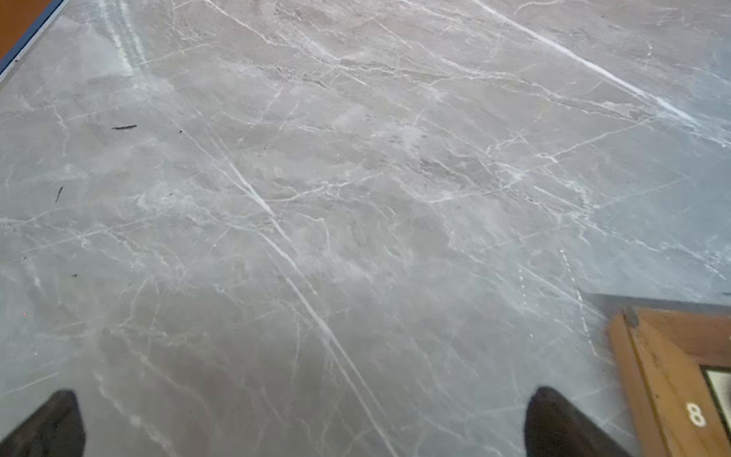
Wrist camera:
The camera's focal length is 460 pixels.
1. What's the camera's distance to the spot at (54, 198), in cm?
21.3 centimetres
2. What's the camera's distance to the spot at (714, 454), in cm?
15.6 centimetres
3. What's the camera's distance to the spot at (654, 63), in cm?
27.5 centimetres
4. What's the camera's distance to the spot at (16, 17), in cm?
34.1 centimetres
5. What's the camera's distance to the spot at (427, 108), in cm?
25.2 centimetres
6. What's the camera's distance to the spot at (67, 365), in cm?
17.3 centimetres
